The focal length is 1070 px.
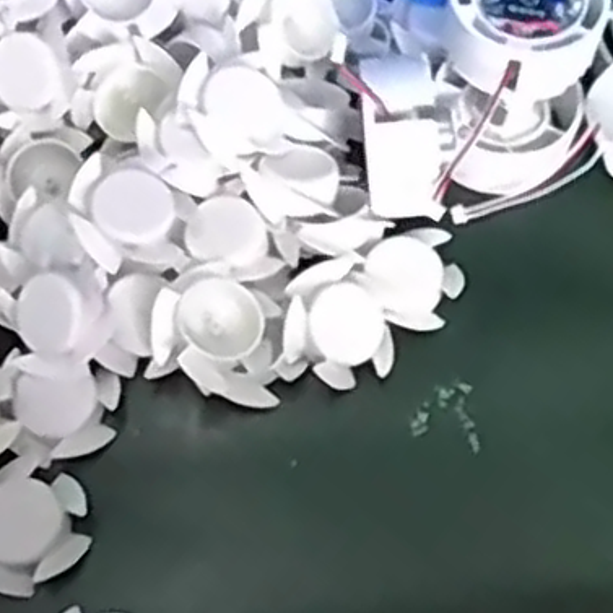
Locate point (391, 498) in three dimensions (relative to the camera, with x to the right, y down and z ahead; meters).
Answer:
(0.028, 0.062, 0.346)

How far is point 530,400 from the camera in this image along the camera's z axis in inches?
14.09

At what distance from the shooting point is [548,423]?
1.164 ft

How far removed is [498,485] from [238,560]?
0.288 ft

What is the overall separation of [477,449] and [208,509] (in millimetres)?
90

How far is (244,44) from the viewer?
14.85 inches

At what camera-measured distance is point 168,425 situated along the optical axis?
1.158 feet

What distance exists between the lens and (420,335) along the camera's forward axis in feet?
1.188

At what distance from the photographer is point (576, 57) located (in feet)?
1.208

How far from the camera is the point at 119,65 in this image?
0.369m

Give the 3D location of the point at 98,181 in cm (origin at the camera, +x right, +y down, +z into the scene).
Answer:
(-6.8, -4.1, 34.7)

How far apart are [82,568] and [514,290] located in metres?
0.172

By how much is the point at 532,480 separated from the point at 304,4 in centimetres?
18.3

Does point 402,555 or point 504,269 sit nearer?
point 402,555

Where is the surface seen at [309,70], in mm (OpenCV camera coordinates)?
(1, -84, 383)

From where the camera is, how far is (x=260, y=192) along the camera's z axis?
363 mm

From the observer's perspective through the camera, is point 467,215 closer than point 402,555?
No

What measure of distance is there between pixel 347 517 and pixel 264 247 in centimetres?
9.4

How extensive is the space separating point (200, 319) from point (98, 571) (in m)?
0.085

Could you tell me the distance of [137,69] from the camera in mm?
371

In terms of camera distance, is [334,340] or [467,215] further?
[467,215]
